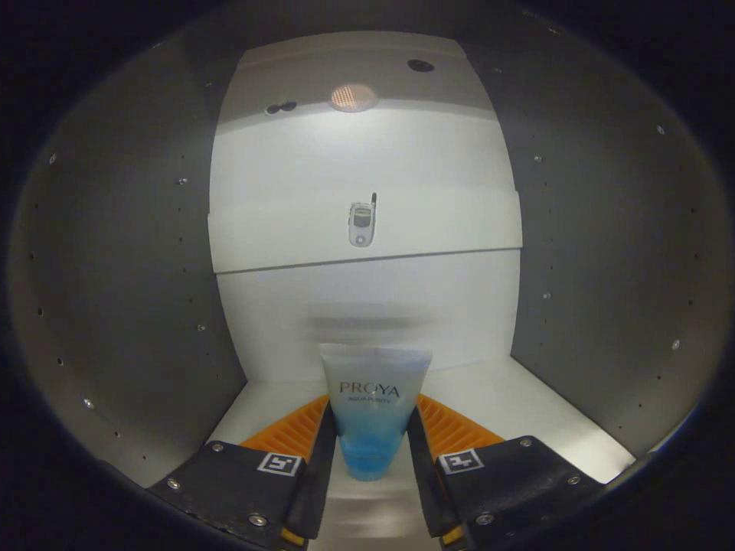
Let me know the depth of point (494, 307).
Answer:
Approx. 26.0 centimeters
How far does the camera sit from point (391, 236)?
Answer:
Approx. 24.2 centimeters
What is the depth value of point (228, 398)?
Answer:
Approx. 22.2 centimeters
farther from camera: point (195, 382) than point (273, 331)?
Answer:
No
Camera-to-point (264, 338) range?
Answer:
Approx. 25.8 centimeters
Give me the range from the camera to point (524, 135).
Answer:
Approx. 19.1 centimeters
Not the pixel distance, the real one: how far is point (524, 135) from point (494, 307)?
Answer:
Approx. 23.2 centimeters
